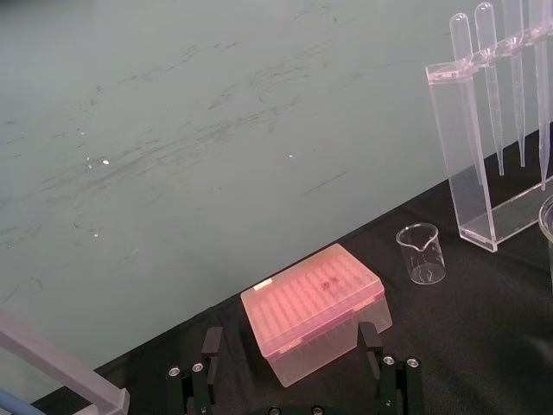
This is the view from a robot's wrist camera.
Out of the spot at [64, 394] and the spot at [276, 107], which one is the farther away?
the spot at [276, 107]
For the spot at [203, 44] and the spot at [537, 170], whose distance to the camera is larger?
the spot at [203, 44]
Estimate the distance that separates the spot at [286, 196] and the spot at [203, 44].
about 31.2 centimeters
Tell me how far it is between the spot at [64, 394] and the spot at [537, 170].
about 65.3 centimeters
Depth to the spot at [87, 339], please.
about 66.2 centimeters
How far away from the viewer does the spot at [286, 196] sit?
about 69.2 centimeters
